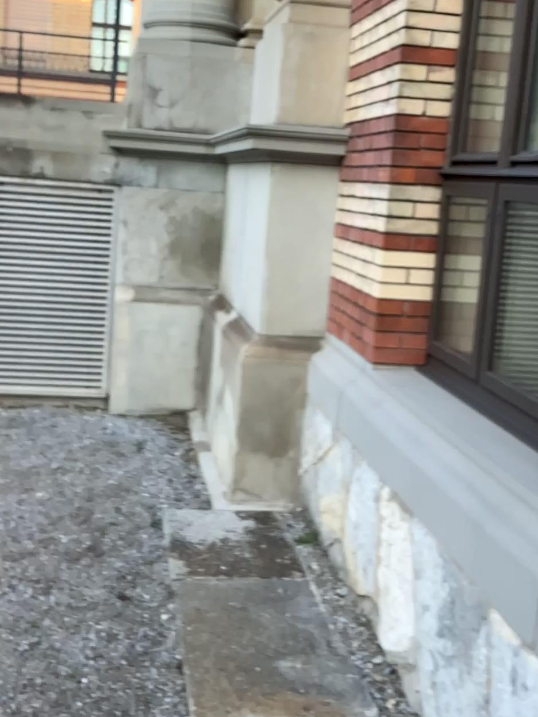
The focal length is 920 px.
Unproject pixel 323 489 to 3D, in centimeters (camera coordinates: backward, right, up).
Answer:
(-432, 25, -60)

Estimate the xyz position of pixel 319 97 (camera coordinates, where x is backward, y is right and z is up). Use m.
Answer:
(-4.56, 0.26, 1.31)

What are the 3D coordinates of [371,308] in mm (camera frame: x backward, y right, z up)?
(-4205, 463, 228)

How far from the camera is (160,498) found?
15.7 feet

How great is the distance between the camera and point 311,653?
10.9 ft

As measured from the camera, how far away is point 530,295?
372 cm

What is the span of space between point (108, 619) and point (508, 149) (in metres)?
2.50

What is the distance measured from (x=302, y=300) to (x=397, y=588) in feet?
5.98

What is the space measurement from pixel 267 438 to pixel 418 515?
1750mm

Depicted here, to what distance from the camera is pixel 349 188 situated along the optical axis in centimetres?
451

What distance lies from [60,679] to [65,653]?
0.53ft

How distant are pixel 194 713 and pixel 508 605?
42.8 inches

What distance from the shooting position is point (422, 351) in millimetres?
3981

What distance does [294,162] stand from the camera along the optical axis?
4608 mm

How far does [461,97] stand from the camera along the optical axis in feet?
12.6

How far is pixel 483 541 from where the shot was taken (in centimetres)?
260

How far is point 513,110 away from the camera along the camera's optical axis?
12.7 feet
